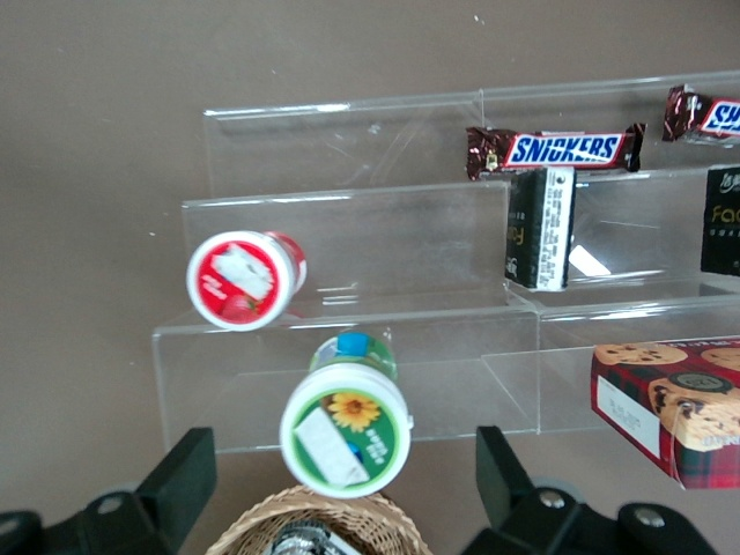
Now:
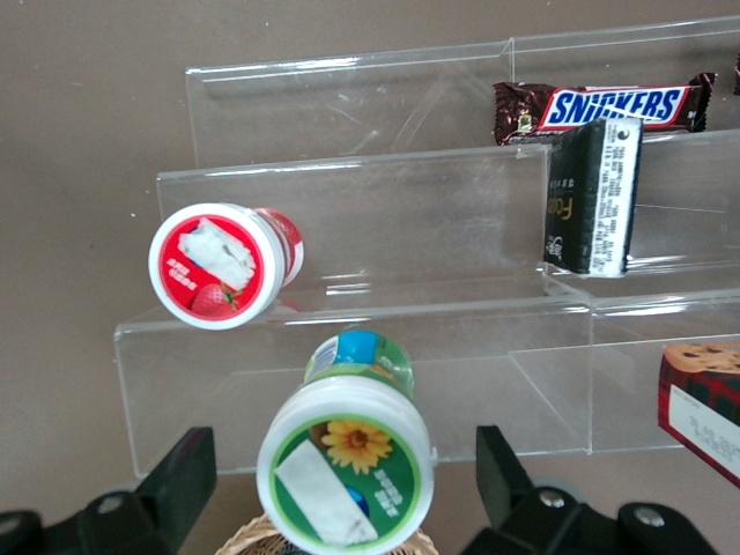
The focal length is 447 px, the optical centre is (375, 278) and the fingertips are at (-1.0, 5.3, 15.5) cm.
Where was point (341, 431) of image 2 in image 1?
[342, 401]
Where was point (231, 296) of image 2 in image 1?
[254, 304]
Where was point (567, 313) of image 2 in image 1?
[518, 319]
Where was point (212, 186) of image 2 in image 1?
[230, 213]
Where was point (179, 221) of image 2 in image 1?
[213, 245]
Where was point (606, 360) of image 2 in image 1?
[552, 356]
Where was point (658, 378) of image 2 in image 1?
[590, 371]
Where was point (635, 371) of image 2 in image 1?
[575, 366]
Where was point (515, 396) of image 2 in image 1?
[478, 386]
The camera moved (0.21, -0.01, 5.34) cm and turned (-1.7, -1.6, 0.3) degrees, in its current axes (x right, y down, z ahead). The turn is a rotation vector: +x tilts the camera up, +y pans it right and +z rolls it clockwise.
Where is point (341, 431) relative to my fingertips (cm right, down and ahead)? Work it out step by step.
Match in image 1: (342, 401)
Lens distortion: small
With the camera's turn undone = (342, 401) rotated by (1.7, 1.6, -0.3) degrees = (355, 387)
Parallax in y = 387 - 431 = -44 px
Pixels from centre = 387 - 278 = 109 px
Depth = (focal length * move down - pixels from centre * move ahead) / parallax = (447 * (-0.01) - 109 * 5.34) / (-44) = (-4.47 - 582.06) / (-44) = -586.53 / (-44) = 13.3 cm
Right of the camera = (x - centre x) * depth / focal length = (341 - 375) * 13.3 / 447 = -1.0 cm
Down from the camera = (y - centre y) * depth / focal length = (431 - 278) * 13.3 / 447 = 4.6 cm
From the fingertips = (right, down, depth) - fingertips = (-1.0, 4.6, 13.3) - (-1.0, 5.3, 15.5) = (0.0, -0.7, -2.2) cm
Is that point where the fingertips would close? maybe
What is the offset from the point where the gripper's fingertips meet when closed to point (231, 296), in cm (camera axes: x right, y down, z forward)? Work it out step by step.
Match in image 1: (254, 304)
Lens distortion: small
With the camera's turn undone = (254, 304) rotated by (1.7, 1.6, -0.3) degrees = (268, 291)
Parallax in x = 268 - 231 = 37 px
Pixels from centre = 268 - 375 = -107 px
Depth = (focal length * move right - pixels from centre * move ahead) / parallax = (447 * 0.21 - (-107) * 5.34) / 37 = (93.87 - (-571.38)) / 37 = 665.25 / 37 = 18.0 cm
Right of the camera = (x - centre x) * depth / focal length = (231 - 375) * 18.0 / 447 = -5.8 cm
Down from the camera = (y - centre y) * depth / focal length = (296 - 278) * 18.0 / 447 = 0.7 cm
From the fingertips = (right, down, depth) - fingertips = (-5.8, 0.7, 18.0) - (-1.0, 5.3, 15.5) = (-4.8, -4.6, 2.5) cm
Is that point where the fingertips would close? no
